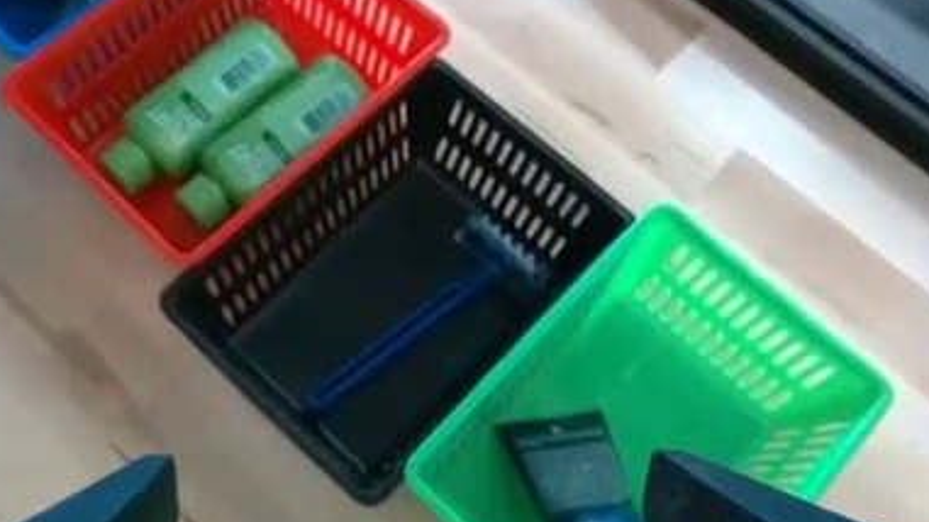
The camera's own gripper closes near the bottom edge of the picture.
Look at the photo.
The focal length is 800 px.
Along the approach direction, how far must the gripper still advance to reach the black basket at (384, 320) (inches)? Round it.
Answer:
9
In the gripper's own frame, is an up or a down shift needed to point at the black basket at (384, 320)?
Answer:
down
